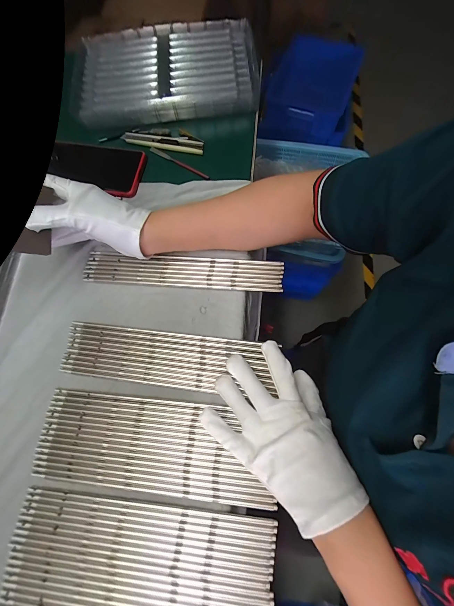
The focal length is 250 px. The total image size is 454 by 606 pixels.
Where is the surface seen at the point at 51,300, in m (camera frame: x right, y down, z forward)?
(-0.222, -0.003, 0.321)

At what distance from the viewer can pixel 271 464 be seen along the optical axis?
230 mm

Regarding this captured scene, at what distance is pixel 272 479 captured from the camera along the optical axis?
22.6cm

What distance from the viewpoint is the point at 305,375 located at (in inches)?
11.93

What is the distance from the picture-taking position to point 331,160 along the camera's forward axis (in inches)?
27.69

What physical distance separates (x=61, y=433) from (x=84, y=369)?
0.069 meters

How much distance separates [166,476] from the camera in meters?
0.264

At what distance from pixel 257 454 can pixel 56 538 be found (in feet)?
0.723

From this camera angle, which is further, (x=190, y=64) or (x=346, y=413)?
(x=190, y=64)

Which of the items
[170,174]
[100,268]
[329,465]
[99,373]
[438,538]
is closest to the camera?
[438,538]

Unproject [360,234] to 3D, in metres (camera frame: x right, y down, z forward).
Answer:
(0.127, -0.065, 0.242)

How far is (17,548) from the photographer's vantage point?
0.826 feet

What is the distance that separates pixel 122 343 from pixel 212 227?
173mm

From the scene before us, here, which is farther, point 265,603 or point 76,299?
point 76,299

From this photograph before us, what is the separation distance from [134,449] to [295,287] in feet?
2.592

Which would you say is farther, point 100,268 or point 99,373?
point 100,268

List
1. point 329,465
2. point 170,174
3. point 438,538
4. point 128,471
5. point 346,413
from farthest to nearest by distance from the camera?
point 170,174
point 128,471
point 346,413
point 329,465
point 438,538

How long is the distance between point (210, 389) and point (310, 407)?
10.9 cm

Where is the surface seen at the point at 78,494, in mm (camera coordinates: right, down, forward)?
(-154, 199, 265)

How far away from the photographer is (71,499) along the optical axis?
26.4 cm

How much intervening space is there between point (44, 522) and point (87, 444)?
0.258 feet

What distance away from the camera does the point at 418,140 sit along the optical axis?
0.630 ft

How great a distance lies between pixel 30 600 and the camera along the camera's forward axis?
0.240 m
